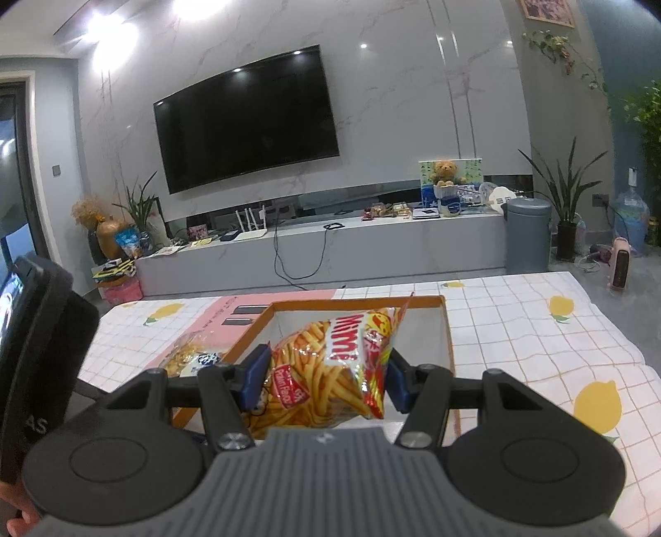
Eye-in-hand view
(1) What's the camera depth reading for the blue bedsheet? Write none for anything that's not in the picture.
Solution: none
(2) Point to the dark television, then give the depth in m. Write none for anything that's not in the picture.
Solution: (x=248, y=116), 1.62 metres
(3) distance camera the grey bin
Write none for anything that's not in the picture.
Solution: 1.26 metres
